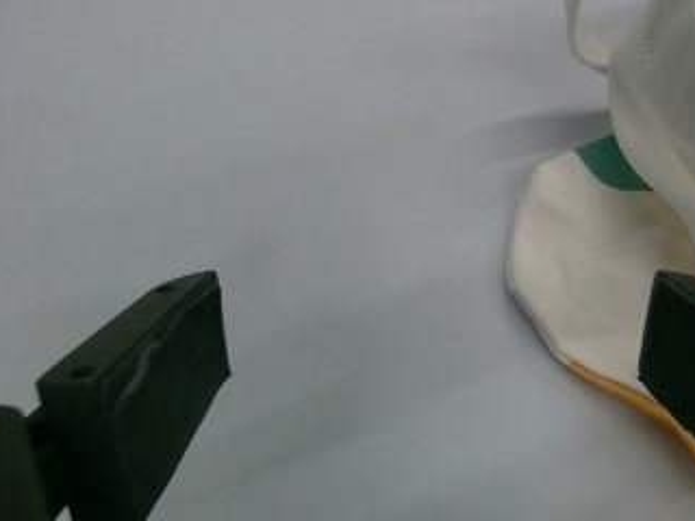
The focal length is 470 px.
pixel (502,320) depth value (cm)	15.8
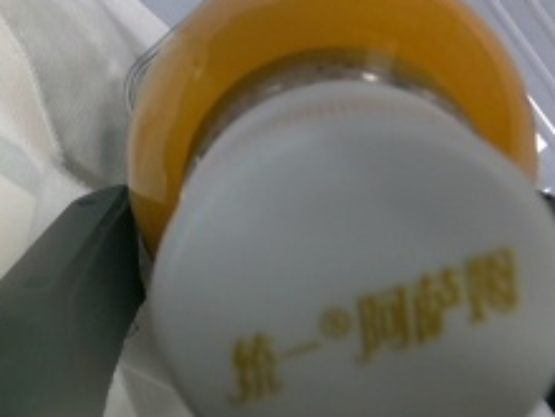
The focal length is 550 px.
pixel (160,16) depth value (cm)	19.7
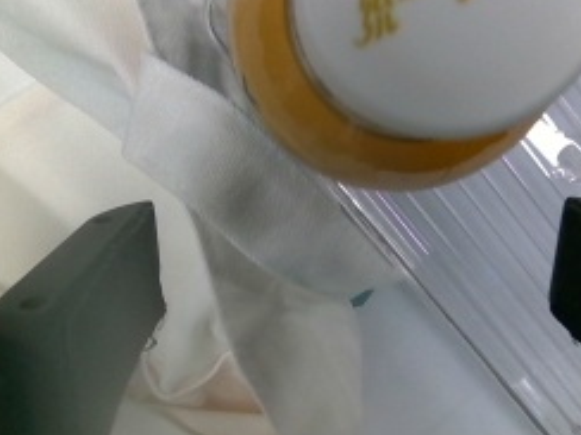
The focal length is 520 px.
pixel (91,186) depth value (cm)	23.9
